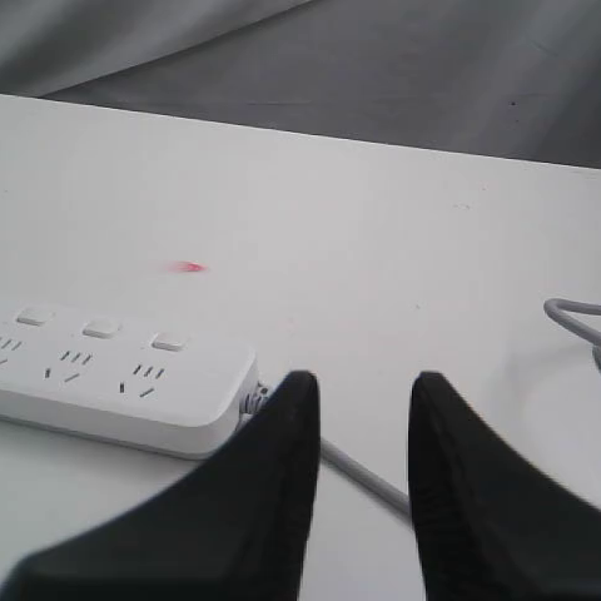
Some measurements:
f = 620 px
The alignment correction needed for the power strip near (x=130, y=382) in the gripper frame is 11.4 centimeters left and 8.8 centimeters down.
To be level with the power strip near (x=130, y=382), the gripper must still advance 17.7 centimeters.
